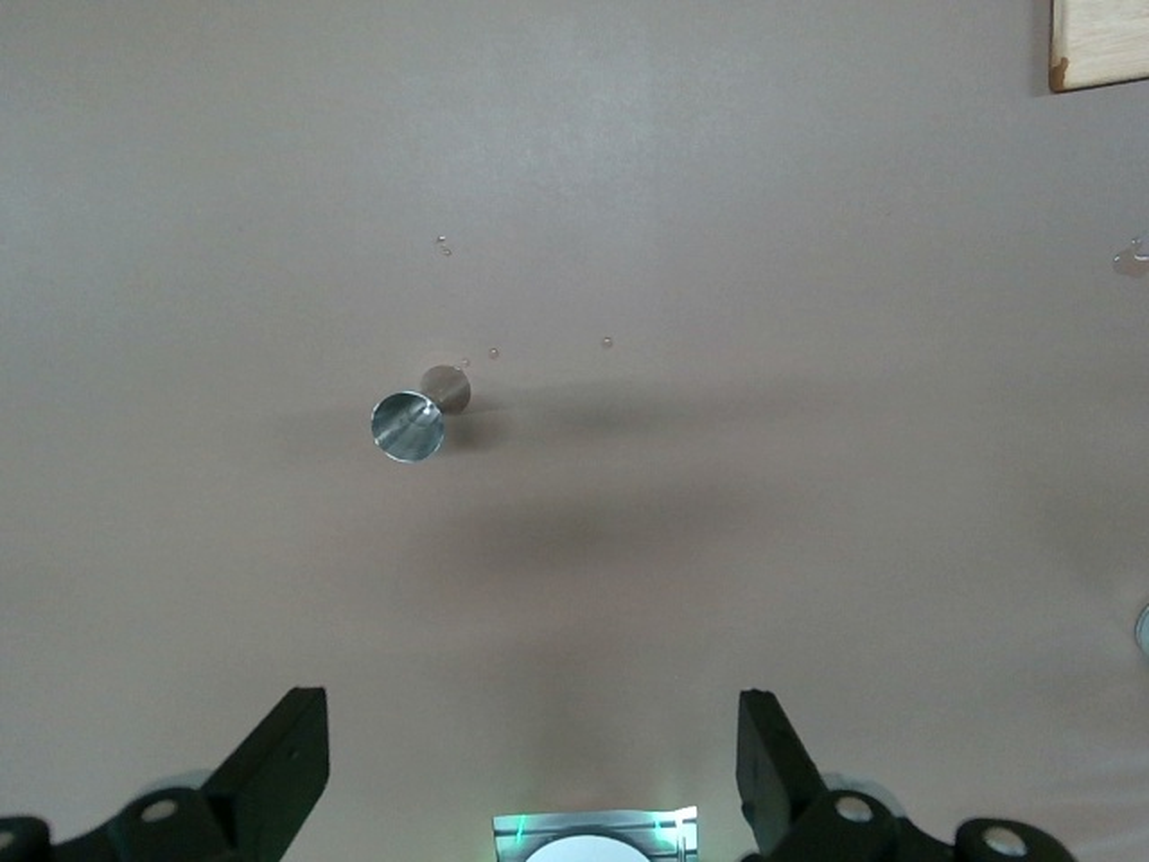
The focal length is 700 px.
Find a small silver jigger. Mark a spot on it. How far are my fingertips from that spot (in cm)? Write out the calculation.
Where the fingertips would meet: at (537, 701), depth ~ 16.4 cm
Small silver jigger: at (408, 422), depth ~ 45.6 cm
Ahead = object depth - fingertip depth = 45.6 - 16.4 = 29.2 cm
Right of the fingertips ~ -10.3 cm
Down from the fingertips ~ -7.2 cm
Distance = sqrt(ahead**2 + right**2 + down**2) = sqrt(29.2**2 + (-10.3)**2 + (-7.2)**2) = 31.8 cm
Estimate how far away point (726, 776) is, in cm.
65.2
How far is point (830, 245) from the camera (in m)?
0.522
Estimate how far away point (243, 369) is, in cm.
56.1
